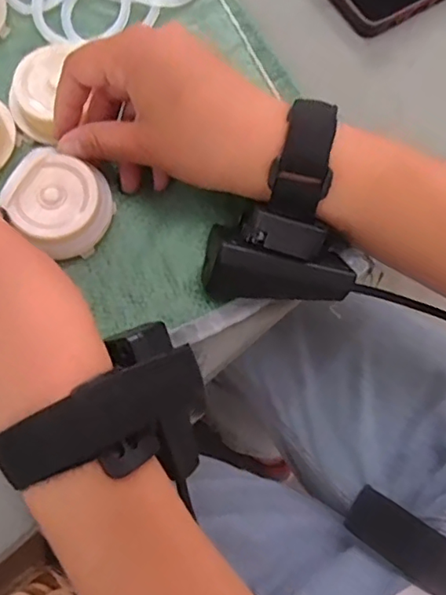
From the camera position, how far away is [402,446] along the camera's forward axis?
398mm

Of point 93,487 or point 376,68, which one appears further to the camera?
point 376,68

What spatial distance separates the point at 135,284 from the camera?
291mm

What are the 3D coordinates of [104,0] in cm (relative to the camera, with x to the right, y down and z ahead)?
(-7.3, -18.3, 35.1)

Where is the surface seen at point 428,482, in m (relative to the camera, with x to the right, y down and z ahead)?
(0.142, 0.128, 0.388)

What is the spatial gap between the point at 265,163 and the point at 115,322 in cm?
10.7

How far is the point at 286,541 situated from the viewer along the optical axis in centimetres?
38.3

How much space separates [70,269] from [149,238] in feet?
0.15

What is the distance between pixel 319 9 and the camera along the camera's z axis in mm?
363

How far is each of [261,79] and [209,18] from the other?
52mm

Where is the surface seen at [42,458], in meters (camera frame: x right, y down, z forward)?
(-0.064, 0.057, 0.192)

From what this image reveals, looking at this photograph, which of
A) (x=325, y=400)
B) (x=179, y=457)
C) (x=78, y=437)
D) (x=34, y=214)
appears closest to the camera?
(x=78, y=437)

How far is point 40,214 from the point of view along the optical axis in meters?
0.28

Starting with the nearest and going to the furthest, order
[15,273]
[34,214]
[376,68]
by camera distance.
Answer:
[15,273]
[34,214]
[376,68]

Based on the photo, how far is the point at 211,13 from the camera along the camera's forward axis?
1.141 ft

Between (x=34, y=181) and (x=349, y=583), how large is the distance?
30.2 centimetres

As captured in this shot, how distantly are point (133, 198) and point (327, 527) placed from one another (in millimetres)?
272

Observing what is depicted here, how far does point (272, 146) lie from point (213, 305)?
8.2 centimetres

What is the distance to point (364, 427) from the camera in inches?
16.47

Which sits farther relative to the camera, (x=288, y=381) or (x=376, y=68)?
(x=288, y=381)

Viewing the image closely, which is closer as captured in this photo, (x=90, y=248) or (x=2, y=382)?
(x=2, y=382)

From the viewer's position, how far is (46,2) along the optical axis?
338 millimetres

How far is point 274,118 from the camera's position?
25.9 centimetres
